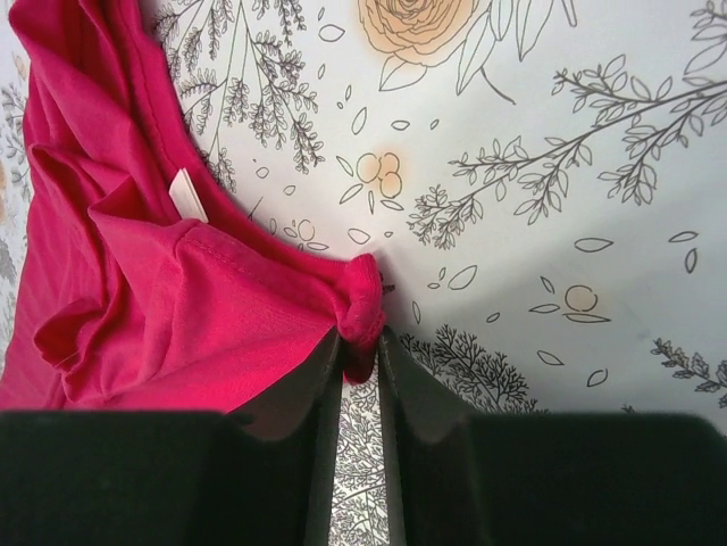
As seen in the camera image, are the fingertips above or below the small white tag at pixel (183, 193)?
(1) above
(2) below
(2)
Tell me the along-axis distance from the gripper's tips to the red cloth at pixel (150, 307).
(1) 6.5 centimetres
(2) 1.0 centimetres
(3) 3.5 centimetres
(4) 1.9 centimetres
(3)
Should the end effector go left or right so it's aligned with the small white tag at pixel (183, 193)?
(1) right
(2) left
(2)
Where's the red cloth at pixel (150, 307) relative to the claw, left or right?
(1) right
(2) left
(2)
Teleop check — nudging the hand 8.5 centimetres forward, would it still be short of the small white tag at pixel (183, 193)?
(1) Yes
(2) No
(2)
